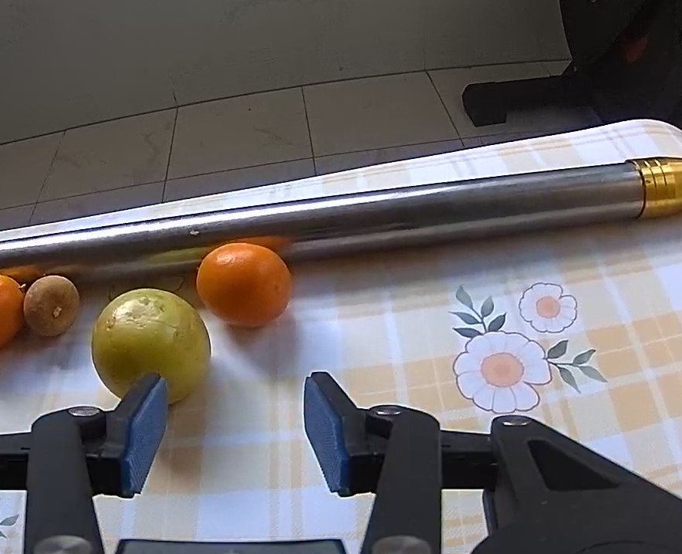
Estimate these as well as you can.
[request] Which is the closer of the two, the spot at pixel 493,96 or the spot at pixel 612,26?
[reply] the spot at pixel 612,26
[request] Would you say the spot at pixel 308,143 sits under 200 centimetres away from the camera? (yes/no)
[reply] yes
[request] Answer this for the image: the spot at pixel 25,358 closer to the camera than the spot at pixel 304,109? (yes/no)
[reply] yes
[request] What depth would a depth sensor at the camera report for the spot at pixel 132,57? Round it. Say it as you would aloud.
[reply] one hundred seventeen centimetres
